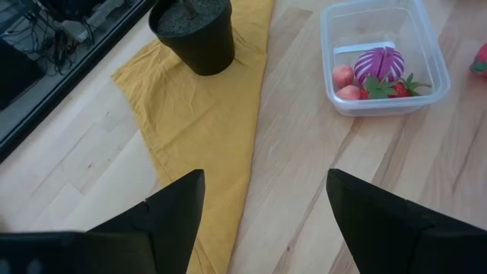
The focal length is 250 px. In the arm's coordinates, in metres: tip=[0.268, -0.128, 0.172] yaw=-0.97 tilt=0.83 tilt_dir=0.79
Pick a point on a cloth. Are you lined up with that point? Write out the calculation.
Cloth: pixel (196, 110)
Spot straight below the gripper: (289, 229)
Gap right in the picture: about -0.125 m
Gap up in the picture: about 0.173 m
Picture right, in the arm's axes = (cos(yaw), sin(yaw)) = (cos(-0.97), sin(-0.97)) = (0.565, -0.825)
Picture up, in the arm's axes = (-sin(yaw), cos(yaw)) = (0.825, 0.565)
Move = gap right * picture right + gap up * picture up = -0.125 * (0.565, -0.825) + 0.173 * (0.825, 0.565) = (0.072, 0.201) m
New position = tip + move = (0.268, -0.128) + (0.072, 0.201) = (0.340, 0.073) m
Length of the move = sqrt(0.072^2 + 0.201^2) = 0.214 m
Lined up (within 0.02 m)? 0.214 >= 0.02, so no
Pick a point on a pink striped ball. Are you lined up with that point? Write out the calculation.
Pink striped ball: pixel (381, 60)
Spot straight below the gripper: (289, 229)
Gap right in the picture: about 0.124 m
Gap up in the picture: about 0.178 m
Picture right, in the arm's axes = (cos(yaw), sin(yaw)) = (cos(-0.97), sin(-0.97)) = (0.565, -0.825)
Picture up, in the arm's axes = (-sin(yaw), cos(yaw)) = (0.825, 0.565)
Move = gap right * picture right + gap up * picture up = 0.124 * (0.565, -0.825) + 0.178 * (0.825, 0.565) = (0.217, -0.002) m
New position = tip + move = (0.268, -0.128) + (0.217, -0.002) = (0.485, -0.130) m
Length of the move = sqrt(0.217^2 + (-0.002)^2) = 0.217 m
Lined up (within 0.02 m)? 0.217 >= 0.02, so no
